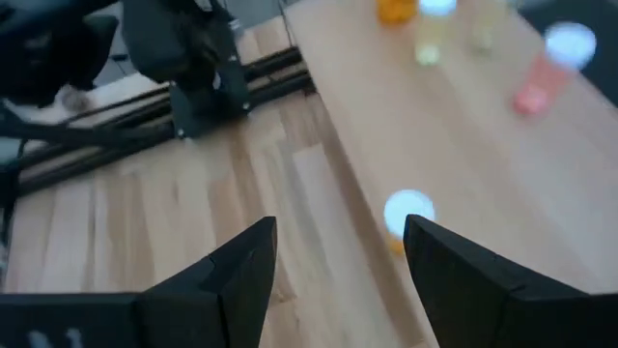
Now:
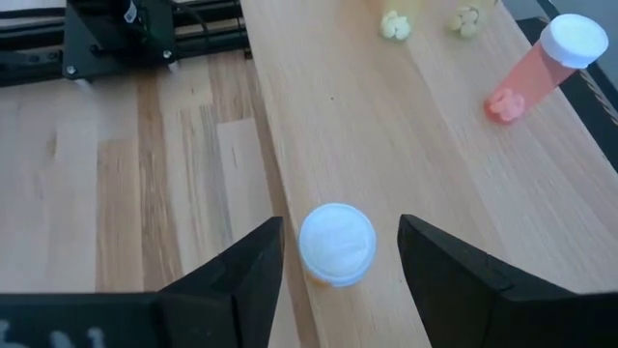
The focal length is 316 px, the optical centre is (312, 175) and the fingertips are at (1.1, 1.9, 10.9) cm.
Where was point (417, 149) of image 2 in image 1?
[462, 146]
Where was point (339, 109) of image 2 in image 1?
[393, 126]
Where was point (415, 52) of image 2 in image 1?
[447, 71]
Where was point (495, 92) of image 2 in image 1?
[520, 90]
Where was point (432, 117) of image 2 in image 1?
[470, 119]
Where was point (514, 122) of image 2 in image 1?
[543, 111]
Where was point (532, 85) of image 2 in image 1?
[549, 79]
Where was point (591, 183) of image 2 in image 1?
out of view
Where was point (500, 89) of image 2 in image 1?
[524, 87]
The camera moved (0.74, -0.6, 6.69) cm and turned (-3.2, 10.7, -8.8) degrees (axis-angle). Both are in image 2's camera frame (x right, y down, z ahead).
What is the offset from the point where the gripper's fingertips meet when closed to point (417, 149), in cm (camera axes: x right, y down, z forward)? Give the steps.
Same point in image 1: (462, 146)
Lens distortion: small
Corrected for the turn = (462, 146) rotated by (3.2, -10.7, 8.8) degrees = (399, 148)
Parallax in x = 399 − 417 = -18 px
Pixels from centre = 399 − 312 = 87 px
Depth = (focal length × move right − pixels from centre × move ahead) / parallax = (316 × 0.74 − 87 × 6.69) / (-18) = (233.84 − 582.03) / (-18) = -348.19 / (-18) = 19.3 cm
Right of the camera = (x − centre x) × depth / focal length = (417 − 312) × 19.3 / 316 = 6.4 cm
Down from the camera = (y − centre y) × depth / focal length = (149 − 175) × 19.3 / 316 = -1.6 cm
Offset = (right, down, depth) − fingertips = (6.4, -1.6, 19.3) − (1.1, 1.9, 10.9) = (5.3, -3.5, 8.4) cm
Between the fingers? no
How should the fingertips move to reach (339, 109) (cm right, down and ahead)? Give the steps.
Same point in image 1: (393, 126)
Lens distortion: small
Corrected for the turn = (393, 126) rotated by (3.2, -10.7, 8.8) degrees = (341, 118)
Parallax in y = 118 − 109 = 9 px, too small to triangulate
Depth by eye ≈ 19.8 cm
Right of the camera = (x − centre x) × depth / focal length = (339 − 312) × 19.8 / 316 = 1.7 cm
Down from the camera = (y − centre y) × depth / focal length = (109 − 175) × 19.8 / 316 = -4.1 cm
Offset = (right, down, depth) − fingertips = (1.7, -4.1, 19.8) − (1.1, 1.9, 10.9) = (0.6, -6.0, 8.9) cm
Between the fingers? no
